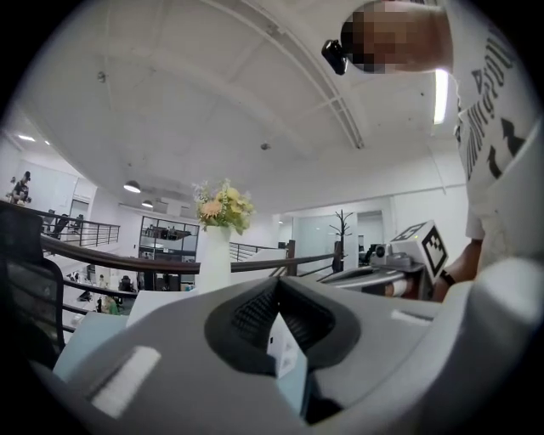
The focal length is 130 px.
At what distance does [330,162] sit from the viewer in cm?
293.5

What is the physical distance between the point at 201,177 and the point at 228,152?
1714 mm

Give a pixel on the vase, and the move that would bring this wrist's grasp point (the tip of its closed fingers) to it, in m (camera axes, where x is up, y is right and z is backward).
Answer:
(214,255), offset (-0.051, -0.168, -0.207)

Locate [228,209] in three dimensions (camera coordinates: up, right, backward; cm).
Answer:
(1.8, -12.0, -32.1)

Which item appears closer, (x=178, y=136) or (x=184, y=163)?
(x=178, y=136)

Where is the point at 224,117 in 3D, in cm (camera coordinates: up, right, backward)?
(205.9, -103.2, -217.7)

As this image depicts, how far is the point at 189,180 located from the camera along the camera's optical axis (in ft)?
13.691

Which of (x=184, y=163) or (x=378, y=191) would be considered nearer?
(x=378, y=191)

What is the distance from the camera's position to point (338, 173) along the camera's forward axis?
9.051 feet

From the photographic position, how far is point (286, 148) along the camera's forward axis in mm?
3103

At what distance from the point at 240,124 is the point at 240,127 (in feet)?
0.228

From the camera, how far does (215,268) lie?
0.311 m

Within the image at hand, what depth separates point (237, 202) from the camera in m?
0.344

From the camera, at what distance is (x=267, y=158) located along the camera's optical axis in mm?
3539

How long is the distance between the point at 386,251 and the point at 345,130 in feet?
9.381

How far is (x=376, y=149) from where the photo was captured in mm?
2208

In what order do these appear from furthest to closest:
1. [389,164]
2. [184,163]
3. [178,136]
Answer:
1. [184,163]
2. [178,136]
3. [389,164]

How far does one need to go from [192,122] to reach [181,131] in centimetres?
40.6
